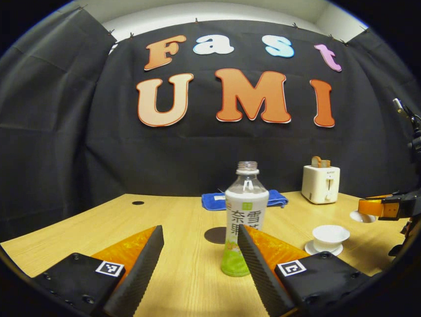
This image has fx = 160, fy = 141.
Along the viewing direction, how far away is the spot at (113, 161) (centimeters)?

The depth of the spot at (113, 161) is 73.2 centimeters.

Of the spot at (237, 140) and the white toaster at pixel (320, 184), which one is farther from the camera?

Of the two, the white toaster at pixel (320, 184) and the spot at (237, 140), the farther is the spot at (237, 140).

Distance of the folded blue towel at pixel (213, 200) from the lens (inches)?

The estimated depth of the folded blue towel at pixel (213, 200) from the camera is 25.4 inches.

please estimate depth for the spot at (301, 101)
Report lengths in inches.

Measured from the camera, the spot at (301, 101) is 26.3 inches away.

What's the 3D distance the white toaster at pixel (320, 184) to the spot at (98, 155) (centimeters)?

A straight line from the white toaster at pixel (320, 184) to the spot at (98, 155) would be 111.4 centimeters long.

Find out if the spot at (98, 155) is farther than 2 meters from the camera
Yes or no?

no

